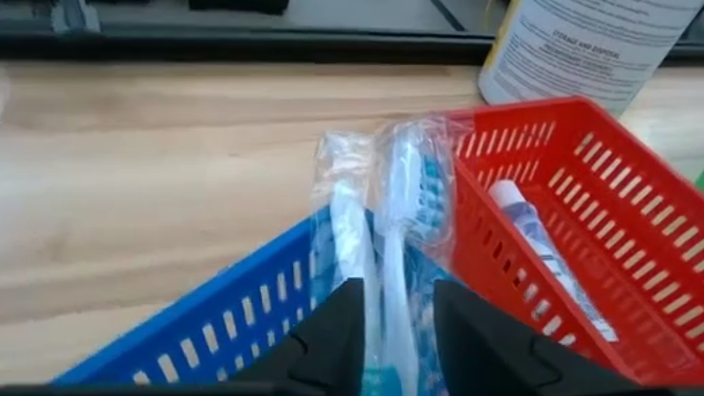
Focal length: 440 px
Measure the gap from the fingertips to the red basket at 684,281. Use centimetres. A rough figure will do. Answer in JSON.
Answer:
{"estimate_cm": 17}
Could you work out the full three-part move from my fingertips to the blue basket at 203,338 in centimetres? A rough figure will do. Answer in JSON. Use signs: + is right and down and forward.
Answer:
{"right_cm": -6, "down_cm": 2, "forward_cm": 1}
